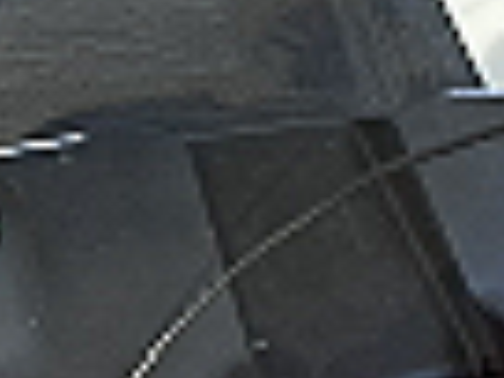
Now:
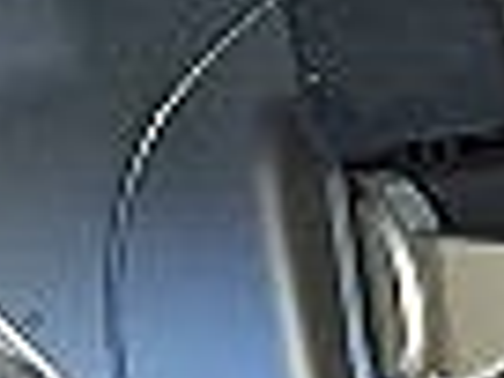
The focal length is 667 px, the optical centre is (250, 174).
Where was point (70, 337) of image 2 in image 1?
out of view
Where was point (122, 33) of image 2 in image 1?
[79, 321]
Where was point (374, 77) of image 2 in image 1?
[318, 337]
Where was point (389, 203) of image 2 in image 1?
out of view
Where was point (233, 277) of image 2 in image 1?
out of view
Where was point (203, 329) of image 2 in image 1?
out of view
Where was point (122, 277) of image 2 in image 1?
out of view
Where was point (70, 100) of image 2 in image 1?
out of view
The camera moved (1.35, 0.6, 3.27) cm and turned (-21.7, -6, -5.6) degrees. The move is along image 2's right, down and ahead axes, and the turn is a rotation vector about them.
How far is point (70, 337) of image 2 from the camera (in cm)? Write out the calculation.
Match in image 1: out of view, so can't triangulate
Depth ≈ 38.3 cm
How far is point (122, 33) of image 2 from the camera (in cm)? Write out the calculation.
Match in image 1: (79, 321)
Lens distortion: small
Corrected for the turn = (79, 321) rotated by (21.7, 6, 5.6) degrees = (152, 51)
Disparity in x = 152 - 122 = 30 px
Pixels from centre = 152 - 250 = -98 px
Depth = (focal length · move right - pixels from centre · move ahead) / disparity = (667 · 1.35 - (-98) · 3.27) / 30 = (900.45 - (-320.46)) / 30 = 1220.91 / 30 = 40.7 cm
